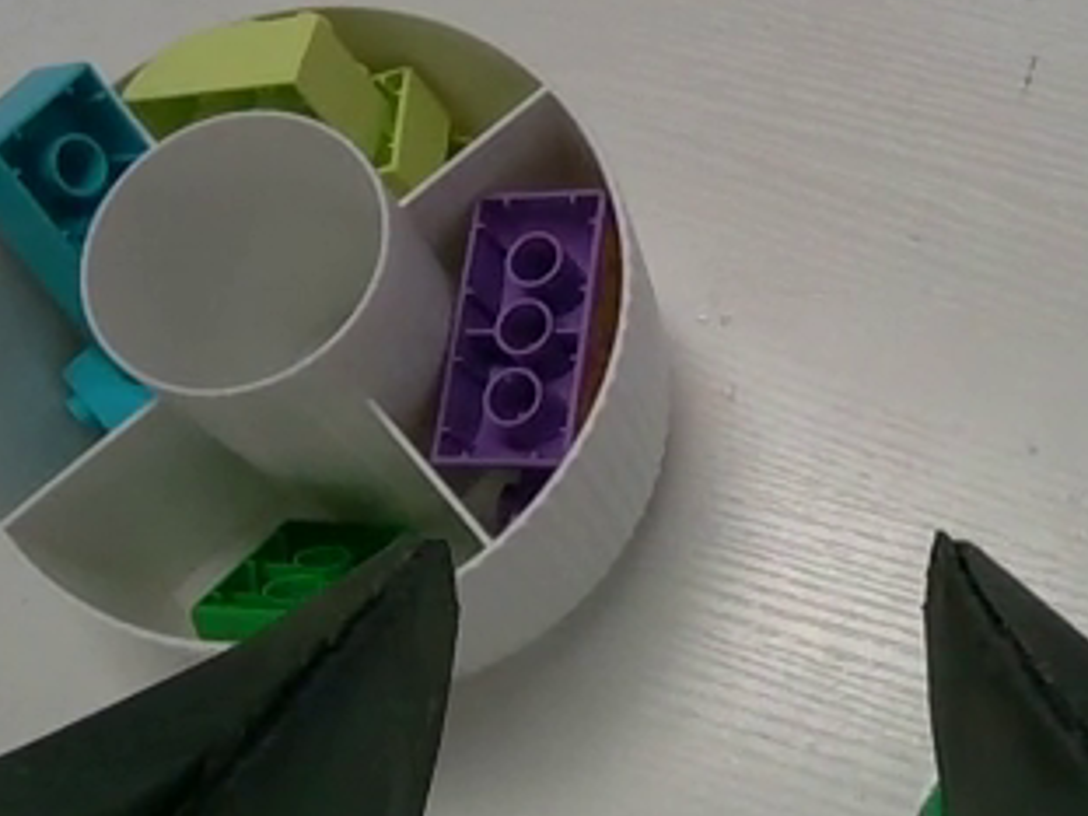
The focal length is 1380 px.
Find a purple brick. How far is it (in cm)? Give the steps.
Location: (530, 250)
Edges: (501, 468), (540, 194)
Apparent span = sqrt((540 - 501)^2 + (468 - 194)^2) = 277 px
Actual span ≈ 6.2 cm
Depth = focal length * actual span / apparent span = 1380 * 6.2 / 277 = 30.9 cm
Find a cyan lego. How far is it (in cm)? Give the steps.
Location: (40, 155)
Edges: (3, 242), (139, 127)
Apparent span = sqrt((139 - 3)^2 + (242 - 127)^2) = 178 px
Actual span ≈ 3.8 cm
Depth = focal length * actual span / apparent span = 1380 * 3.8 / 178 = 29.5 cm
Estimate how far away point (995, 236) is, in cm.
38.2
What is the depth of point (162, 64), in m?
0.31
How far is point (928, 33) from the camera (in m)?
0.41
